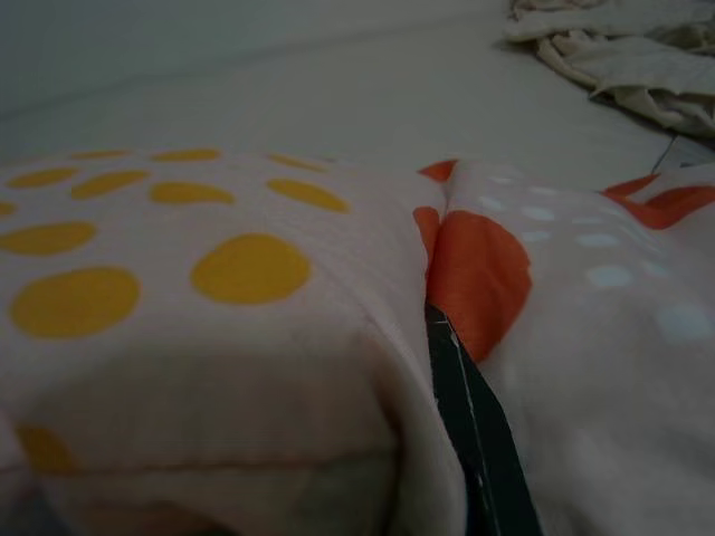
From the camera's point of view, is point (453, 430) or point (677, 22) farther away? Point (677, 22) is further.
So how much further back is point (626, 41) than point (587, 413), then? Approximately 65.1 cm.
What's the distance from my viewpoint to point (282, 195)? It's about 8.5 cm away.
